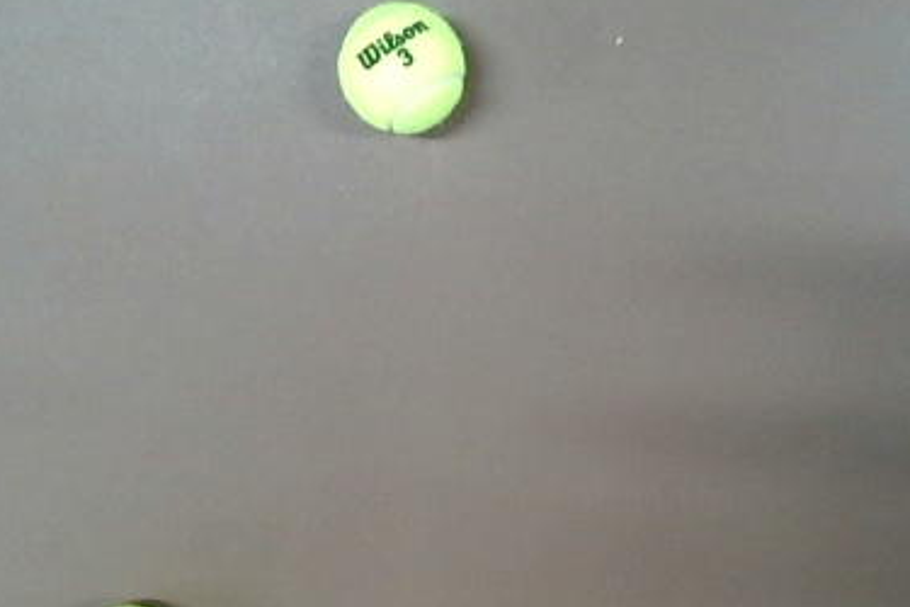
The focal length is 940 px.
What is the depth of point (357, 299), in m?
0.589
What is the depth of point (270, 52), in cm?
55.0
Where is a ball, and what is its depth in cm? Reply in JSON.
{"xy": [401, 54], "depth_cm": 48.8}
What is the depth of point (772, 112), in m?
0.546
